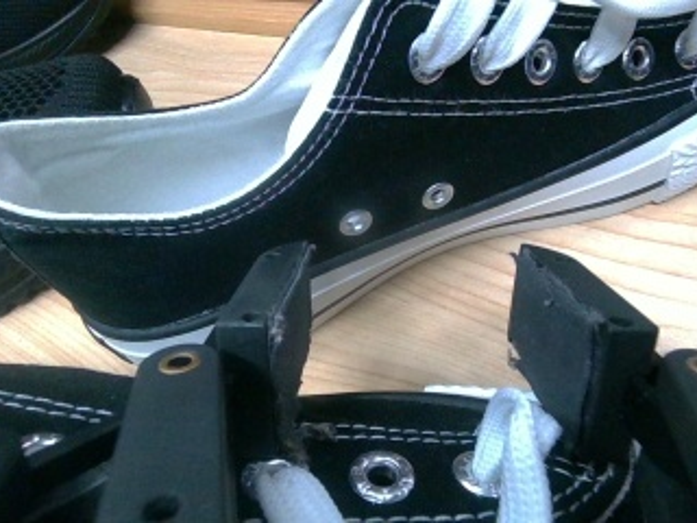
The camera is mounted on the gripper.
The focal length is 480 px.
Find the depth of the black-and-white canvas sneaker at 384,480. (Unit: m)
0.074 m
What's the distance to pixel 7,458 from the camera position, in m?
0.054 m
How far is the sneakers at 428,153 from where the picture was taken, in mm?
111 mm
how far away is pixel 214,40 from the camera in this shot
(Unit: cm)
29.7 cm
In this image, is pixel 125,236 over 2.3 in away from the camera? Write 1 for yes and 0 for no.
1
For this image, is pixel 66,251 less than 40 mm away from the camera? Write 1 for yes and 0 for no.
0
